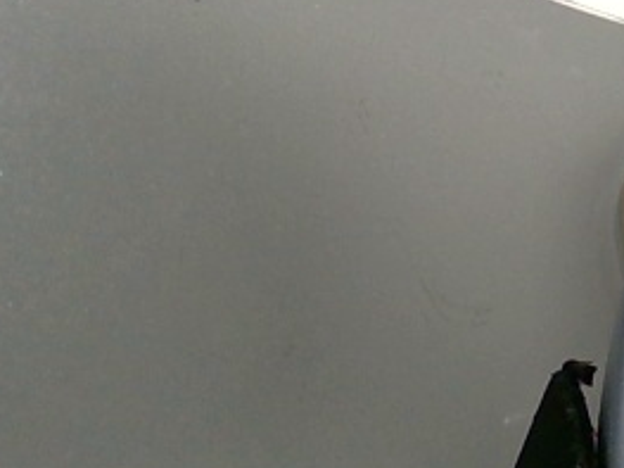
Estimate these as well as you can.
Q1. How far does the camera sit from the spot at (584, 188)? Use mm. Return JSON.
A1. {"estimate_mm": 470}

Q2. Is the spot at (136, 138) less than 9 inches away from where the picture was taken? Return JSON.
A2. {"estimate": false}

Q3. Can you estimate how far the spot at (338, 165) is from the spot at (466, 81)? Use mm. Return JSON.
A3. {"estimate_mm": 93}

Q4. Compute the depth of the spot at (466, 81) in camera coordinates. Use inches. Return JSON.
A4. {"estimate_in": 18.5}

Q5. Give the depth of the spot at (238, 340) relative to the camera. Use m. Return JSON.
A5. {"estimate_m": 0.375}

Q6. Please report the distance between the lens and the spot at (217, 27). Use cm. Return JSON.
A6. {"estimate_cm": 43.2}

